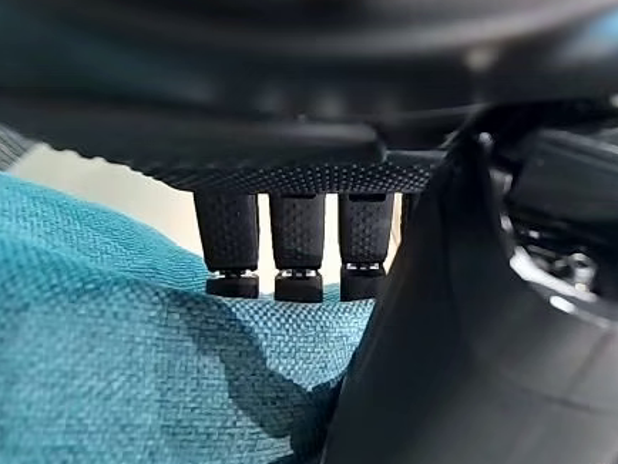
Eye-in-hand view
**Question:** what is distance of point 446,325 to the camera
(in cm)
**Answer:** Point 446,325 appears at a camera distance of 6.5 centimetres.

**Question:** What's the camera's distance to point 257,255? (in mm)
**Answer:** In this image, the depth of point 257,255 is roughly 136 millimetres.

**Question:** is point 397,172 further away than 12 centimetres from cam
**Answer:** no

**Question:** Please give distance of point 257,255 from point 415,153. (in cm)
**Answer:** The distance of point 257,255 from point 415,153 is about 7.0 centimetres.

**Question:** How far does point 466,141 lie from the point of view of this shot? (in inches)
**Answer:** Looking through the camera, point 466,141 is about 2.7 inches away.

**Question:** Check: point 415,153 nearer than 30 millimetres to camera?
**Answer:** no

